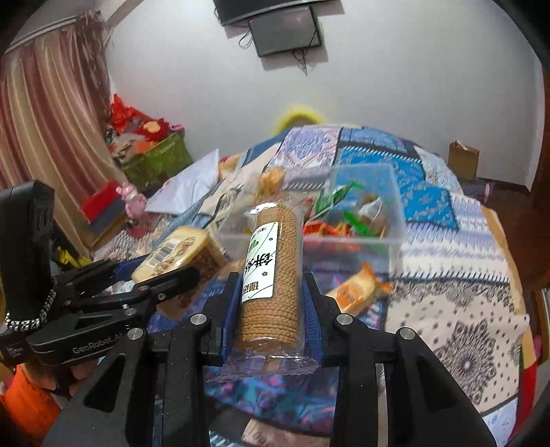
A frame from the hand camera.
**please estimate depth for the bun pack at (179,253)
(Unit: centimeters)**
16.1 cm

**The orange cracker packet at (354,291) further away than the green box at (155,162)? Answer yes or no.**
No

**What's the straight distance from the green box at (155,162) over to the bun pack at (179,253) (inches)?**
59.1 in

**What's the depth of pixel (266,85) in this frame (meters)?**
1.164 m

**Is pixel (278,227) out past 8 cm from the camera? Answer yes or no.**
Yes

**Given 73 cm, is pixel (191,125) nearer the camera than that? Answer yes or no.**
No

